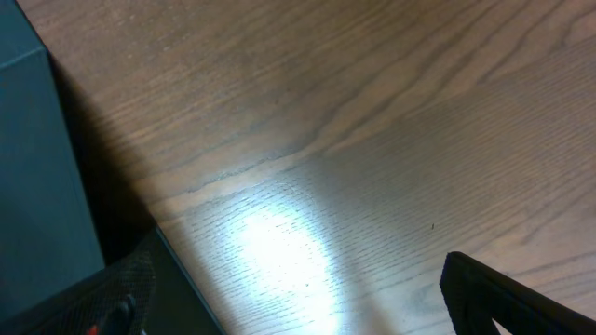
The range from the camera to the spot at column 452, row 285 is 0.090 m.
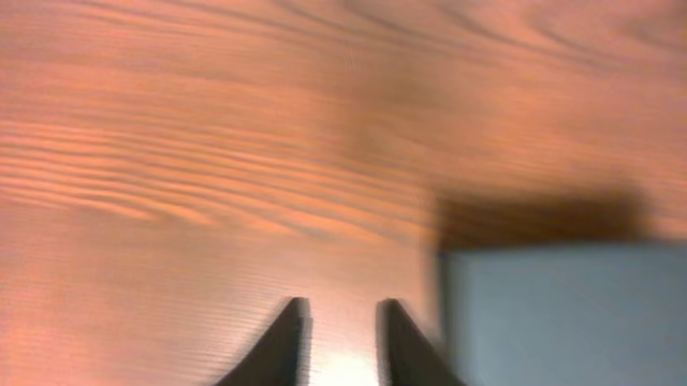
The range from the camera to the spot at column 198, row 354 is 0.312 m.
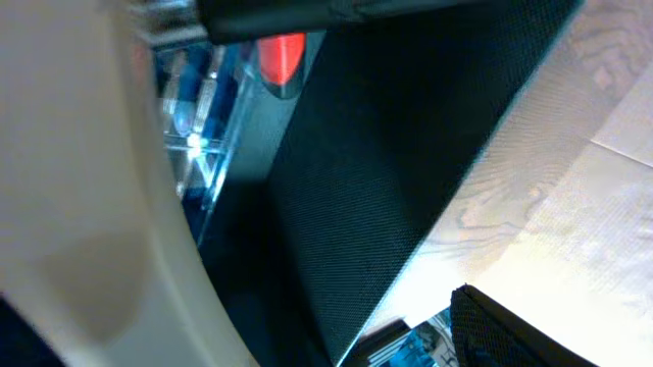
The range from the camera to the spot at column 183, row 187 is 0.118 m.
